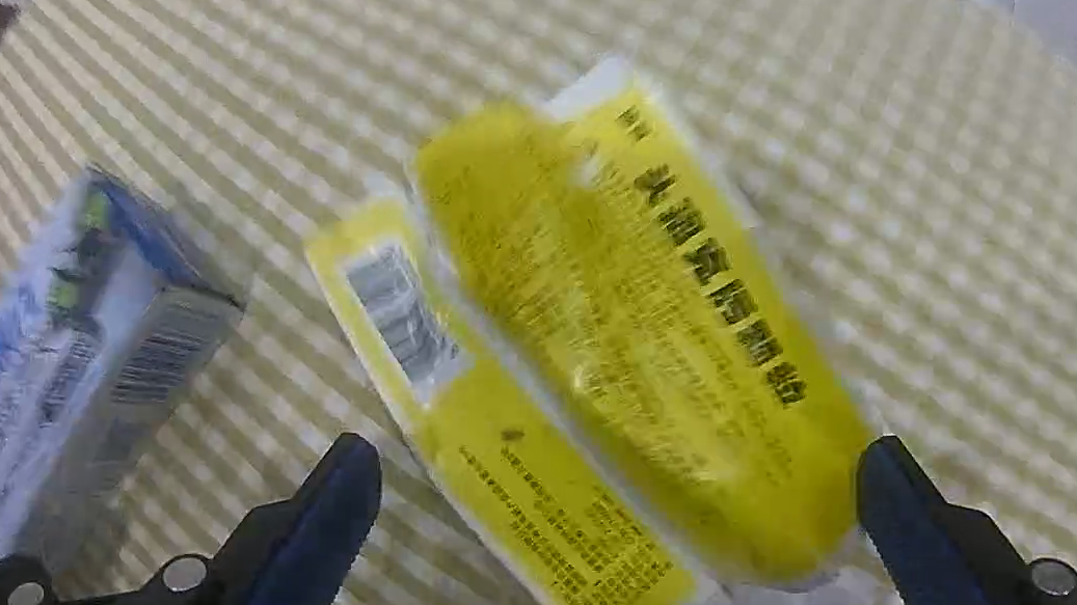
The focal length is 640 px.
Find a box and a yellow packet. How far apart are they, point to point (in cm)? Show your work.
Box: pixel (111, 310), depth ~ 9.6 cm
Yellow packet: pixel (585, 222), depth ~ 10.9 cm
Offset in the image plane ~ 9.5 cm
Depth offset = 10.9 - 9.6 = 1.3 cm
Total distance = sqrt(offset in the image plane**2 + depth offset**2) = sqrt(9.5**2 + 1.3**2) = 9.6 cm
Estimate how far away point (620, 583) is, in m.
0.109
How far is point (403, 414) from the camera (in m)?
0.114
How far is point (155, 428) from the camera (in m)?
0.123
